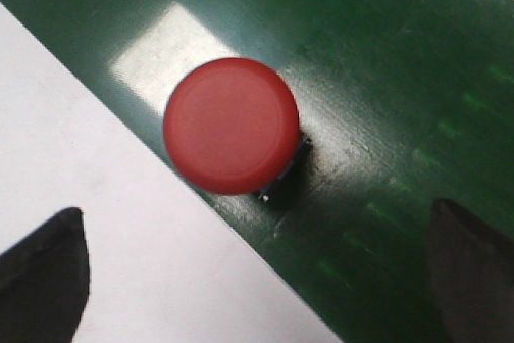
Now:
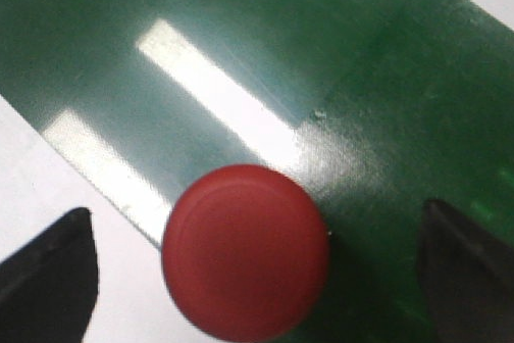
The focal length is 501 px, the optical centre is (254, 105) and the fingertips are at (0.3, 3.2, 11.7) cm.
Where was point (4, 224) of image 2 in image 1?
[46, 182]
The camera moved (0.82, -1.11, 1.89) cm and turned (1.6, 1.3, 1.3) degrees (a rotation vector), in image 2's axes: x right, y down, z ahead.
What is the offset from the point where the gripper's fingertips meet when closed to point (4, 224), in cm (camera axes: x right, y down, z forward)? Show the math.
In image 1: (46, 182)
Lens distortion: small
With the camera's turn undone = (46, 182) rotated by (-1.6, -1.3, -1.3) degrees = (33, 202)
Disparity in x = 33 - 4 = 29 px
Pixels from centre = 33 - 254 = -221 px
Depth = (focal length * move right - pixels from centre * move ahead) / disparity = (501 * 0.82 - (-221) * 1.89) / 29 = (410.82 - (-417.69)) / 29 = 828.51 / 29 = 28.6 cm
Right of the camera ≈ -14.1 cm
Down from the camera ≈ 6.7 cm
From the fingertips = (right, down, depth) - fingertips = (-14.1, 6.7, 28.6) - (0.3, 3.2, 11.7) = (-14.4, 3.5, 16.9) cm
Between the fingers? no
